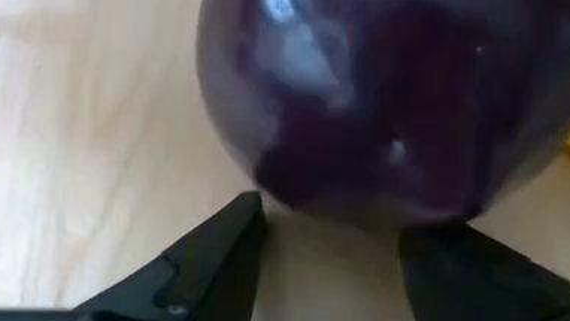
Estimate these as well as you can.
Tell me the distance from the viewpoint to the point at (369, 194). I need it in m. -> 0.076
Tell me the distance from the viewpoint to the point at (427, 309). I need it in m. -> 0.082
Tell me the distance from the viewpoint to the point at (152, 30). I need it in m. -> 0.129
